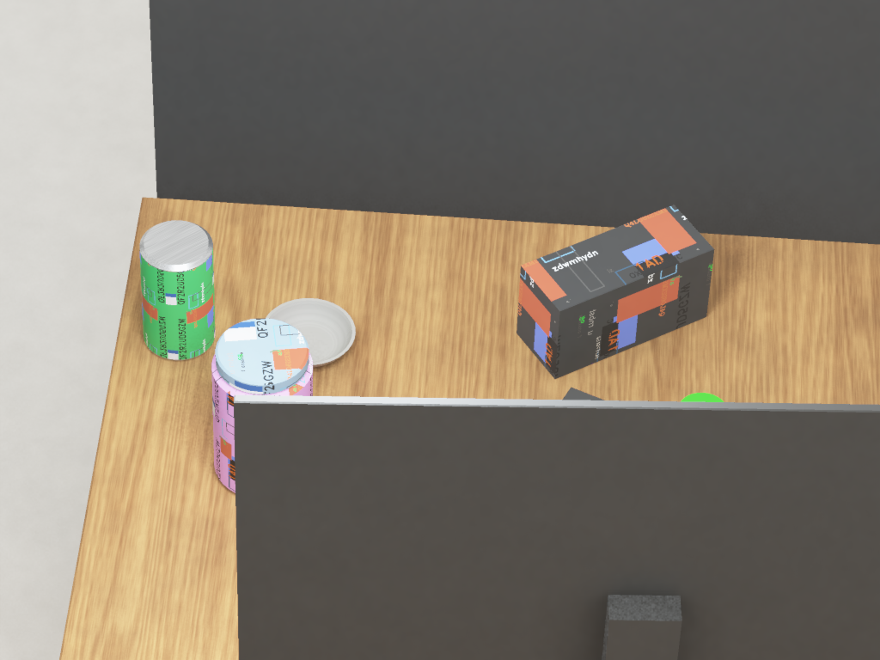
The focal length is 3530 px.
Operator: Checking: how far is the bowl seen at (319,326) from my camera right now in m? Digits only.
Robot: 3.26
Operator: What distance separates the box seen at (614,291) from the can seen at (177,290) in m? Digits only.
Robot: 0.39
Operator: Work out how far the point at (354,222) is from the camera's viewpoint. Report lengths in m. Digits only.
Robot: 3.37
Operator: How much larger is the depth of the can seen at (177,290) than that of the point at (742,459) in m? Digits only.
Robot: 0.58
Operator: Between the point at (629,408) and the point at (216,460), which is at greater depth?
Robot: point at (216,460)
